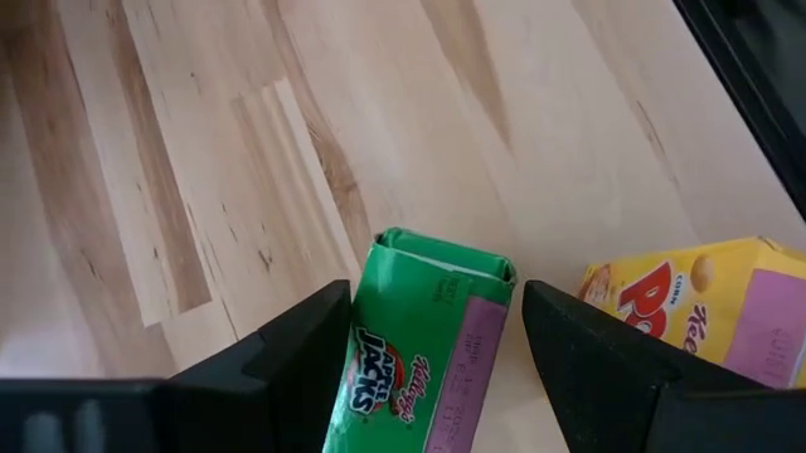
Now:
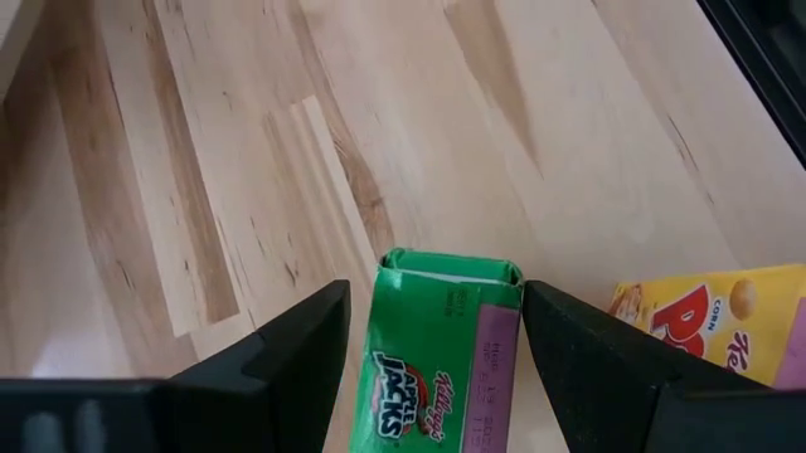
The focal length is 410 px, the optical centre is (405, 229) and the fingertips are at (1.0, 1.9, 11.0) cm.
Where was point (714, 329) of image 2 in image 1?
[676, 302]
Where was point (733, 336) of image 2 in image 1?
[693, 309]
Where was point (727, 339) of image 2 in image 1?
[687, 311]
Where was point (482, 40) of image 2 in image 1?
[459, 30]
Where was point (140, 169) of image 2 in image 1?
[104, 154]
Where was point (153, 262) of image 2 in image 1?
[120, 250]
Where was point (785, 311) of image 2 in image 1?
[739, 282]
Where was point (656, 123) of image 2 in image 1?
[627, 111]
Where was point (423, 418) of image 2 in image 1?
[396, 398]
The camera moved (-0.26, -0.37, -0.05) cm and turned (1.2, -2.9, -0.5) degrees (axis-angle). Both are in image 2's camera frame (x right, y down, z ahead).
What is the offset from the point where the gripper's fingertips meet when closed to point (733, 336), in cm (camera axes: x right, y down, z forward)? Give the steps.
Match in image 1: (693, 309)
Lens distortion: small
Corrected for the turn = (693, 309) rotated by (-1.2, 2.9, 0.5) degrees = (726, 324)
Parallax in y = 324 - 336 = -12 px
Pixels from centre = 324 - 229 = 95 px
Depth = (focal length · move down - pixels from centre · move ahead) / parallax = (410 · (-0.37) - 95 · (-0.05)) / (-12) = (-151.7 - (-4.75)) / (-12) = -146.95 / (-12) = 12.2 cm
Right of the camera = (x - centre x) · depth / focal length = (733 - 405) · 12.2 / 410 = 9.8 cm
Down from the camera = (y - centre y) · depth / focal length = (336 - 229) · 12.2 / 410 = 3.2 cm
Offset = (right, down, depth) - fingertips = (9.8, 3.2, 12.2) - (1.0, 1.9, 11.0) = (8.8, 1.3, 1.2) cm
Is that point where the fingertips would close? no
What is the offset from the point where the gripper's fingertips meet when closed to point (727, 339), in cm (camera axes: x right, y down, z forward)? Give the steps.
Match in image 1: (687, 311)
Lens distortion: small
Corrected for the turn = (687, 311) rotated by (-1.2, 2.9, 0.5) degrees = (719, 326)
Parallax in y = 326 - 339 = -13 px
Pixels from centre = 326 - 229 = 97 px
Depth = (focal length · move down - pixels from centre · move ahead) / parallax = (410 · (-0.37) - 97 · (-0.05)) / (-13) = (-151.7 - (-4.85)) / (-13) = -146.85 / (-13) = 11.3 cm
Right of the camera = (x - centre x) · depth / focal length = (727 - 405) · 11.3 / 410 = 8.9 cm
Down from the camera = (y - centre y) · depth / focal length = (339 - 229) · 11.3 / 410 = 3.0 cm
Offset = (right, down, depth) - fingertips = (8.9, 3.0, 11.3) - (1.0, 1.9, 11.0) = (7.9, 1.1, 0.3) cm
Is that point where the fingertips would close? no
